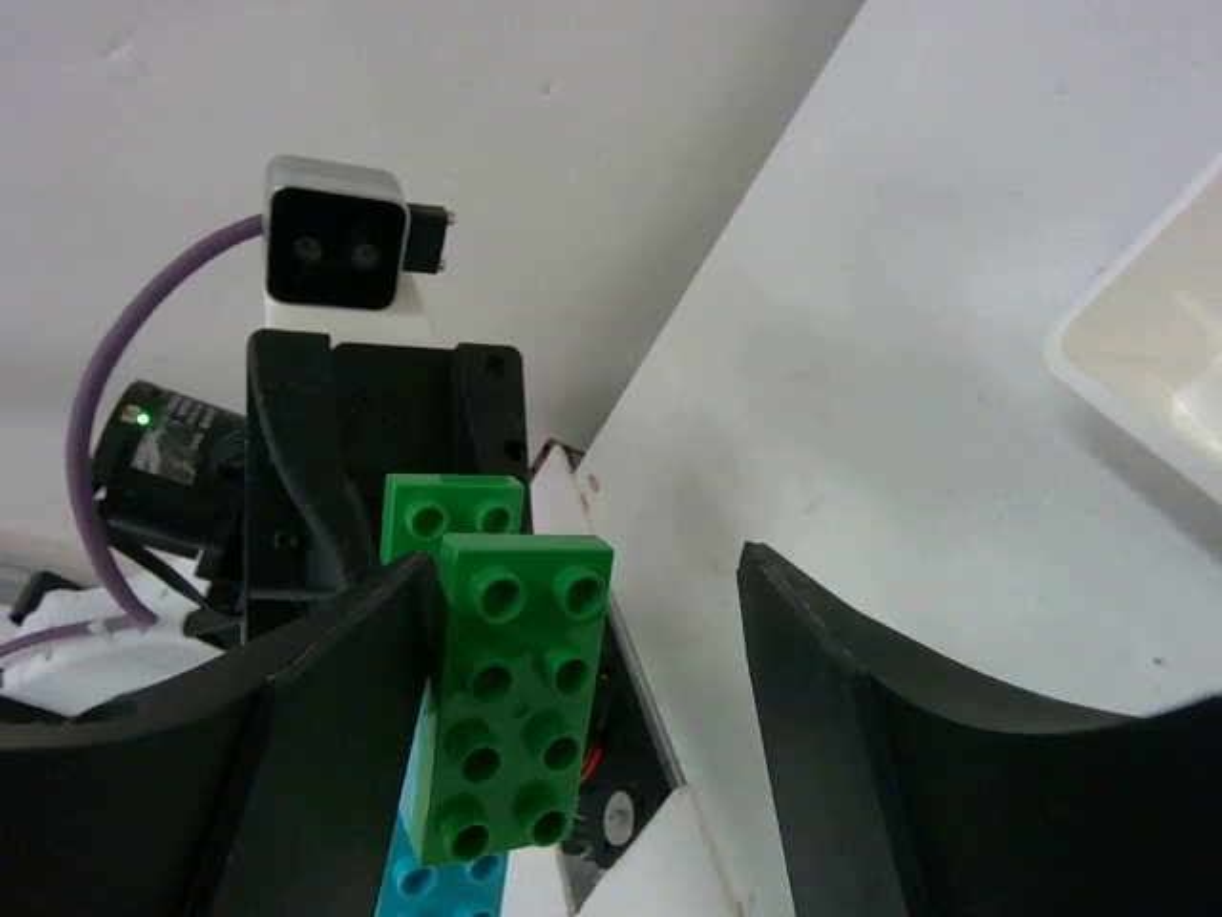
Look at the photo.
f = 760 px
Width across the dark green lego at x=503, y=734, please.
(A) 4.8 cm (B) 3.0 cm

B

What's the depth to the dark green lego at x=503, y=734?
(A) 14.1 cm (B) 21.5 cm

A

